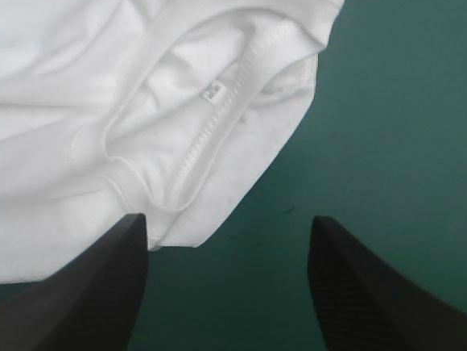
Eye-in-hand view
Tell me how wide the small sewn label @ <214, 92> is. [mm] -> about 14 millimetres
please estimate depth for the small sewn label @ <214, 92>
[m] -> about 0.264 metres
